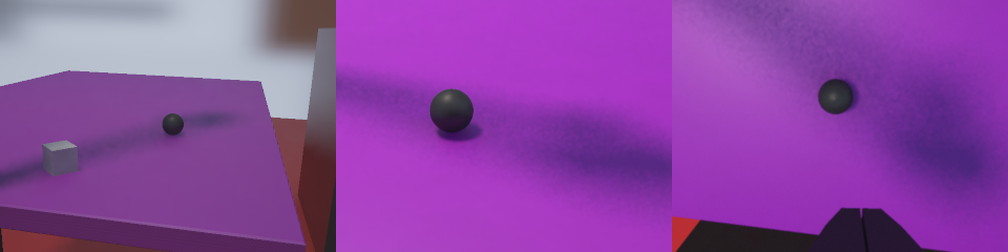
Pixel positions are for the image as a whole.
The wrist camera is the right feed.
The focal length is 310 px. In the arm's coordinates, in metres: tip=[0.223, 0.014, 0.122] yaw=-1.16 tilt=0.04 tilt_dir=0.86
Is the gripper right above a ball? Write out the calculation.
Ball: pixel (835, 96)
Going straight down, the gripper lands at: (849, 99)
Gap right in the picture ≈ -0.015 m
Gap up in the picture ≈ 0.004 m
Picture right, in the arm's axes = (cos(yaw), sin(yaw)) = (cos(-1.16), sin(-1.16)) = (0.399, -0.917)
Picture up, in the arm's axes = (-sin(yaw), cos(yaw)) = (0.917, 0.399)
Move = gap right × picture right + gap up × picture up = -0.015 × (0.399, -0.917) + 0.004 × (0.917, 0.399) = (-0.002, 0.015) m
Goal = tip + move = (0.223, 0.014) + (-0.002, 0.015) = (0.221, 0.029) m
Distance to move = √((-0.002)² + 0.015²) = 0.015 m
Lined up (within 0.02 m)? 0.015 < 0.02, so yes
